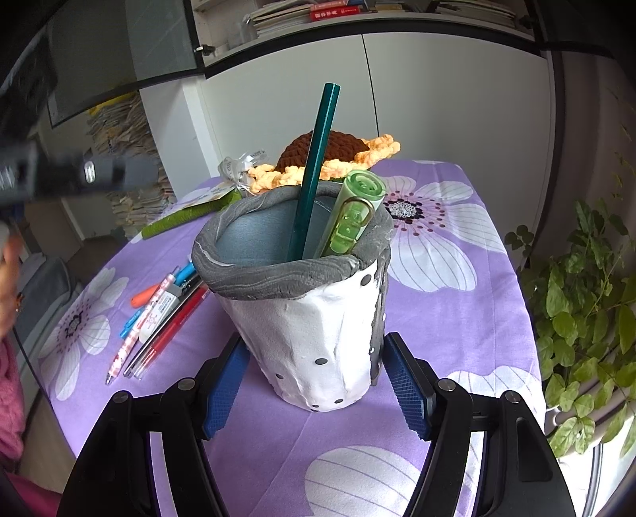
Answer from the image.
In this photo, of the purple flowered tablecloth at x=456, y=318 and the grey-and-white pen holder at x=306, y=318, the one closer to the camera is the grey-and-white pen holder.
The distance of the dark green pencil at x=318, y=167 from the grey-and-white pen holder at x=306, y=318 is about 0.065 meters.
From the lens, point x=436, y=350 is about 0.135 meters away.
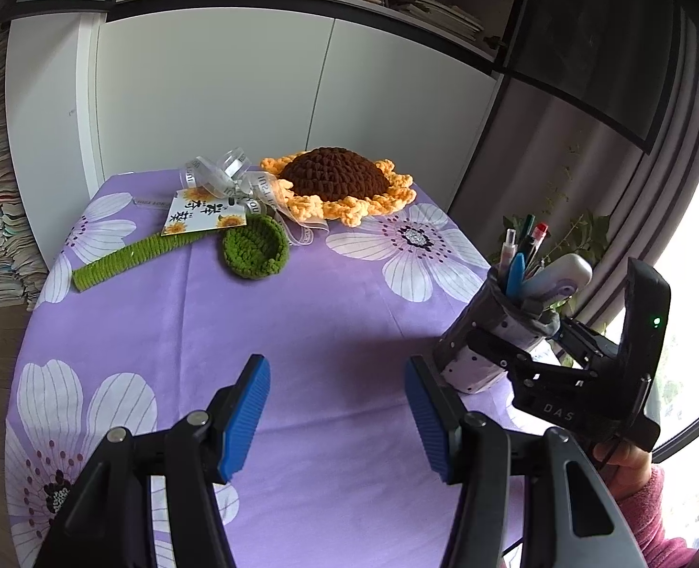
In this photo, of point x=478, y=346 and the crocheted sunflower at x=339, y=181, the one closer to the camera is point x=478, y=346.
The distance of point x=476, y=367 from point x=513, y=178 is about 0.796 meters.
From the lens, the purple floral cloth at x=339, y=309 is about 0.277 meters away.
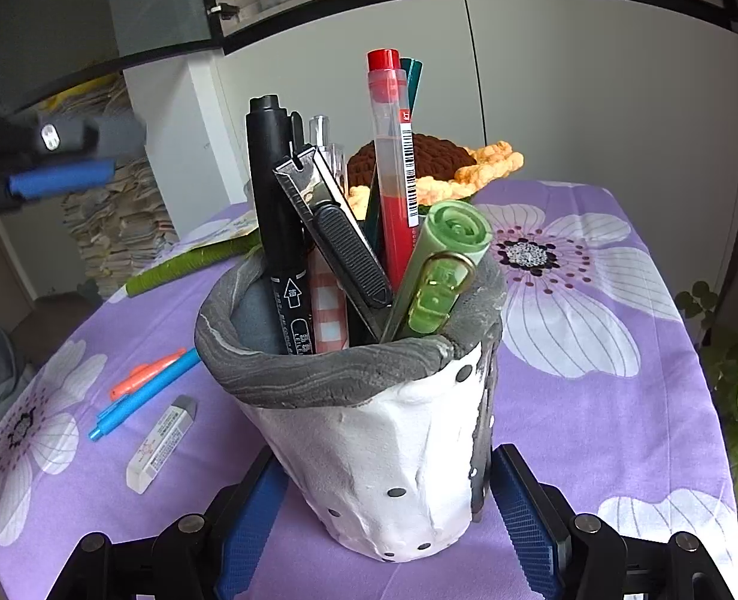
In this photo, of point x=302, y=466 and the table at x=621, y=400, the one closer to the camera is point x=302, y=466.
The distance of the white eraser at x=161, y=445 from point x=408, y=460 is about 0.164 meters.
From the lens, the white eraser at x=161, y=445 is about 0.169 meters away.
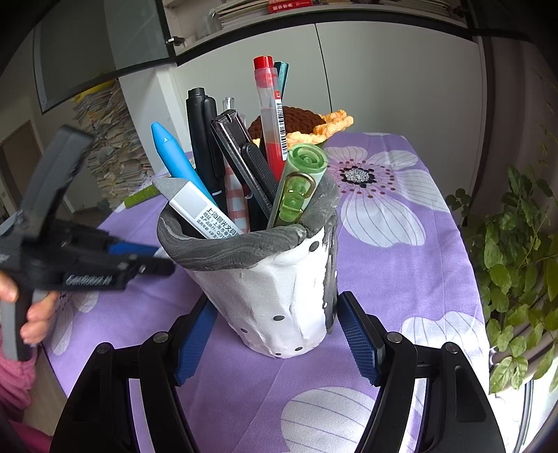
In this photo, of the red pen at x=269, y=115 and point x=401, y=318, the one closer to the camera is the red pen at x=269, y=115.
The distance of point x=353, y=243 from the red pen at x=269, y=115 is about 0.134 meters.
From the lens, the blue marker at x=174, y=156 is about 0.077 meters away.
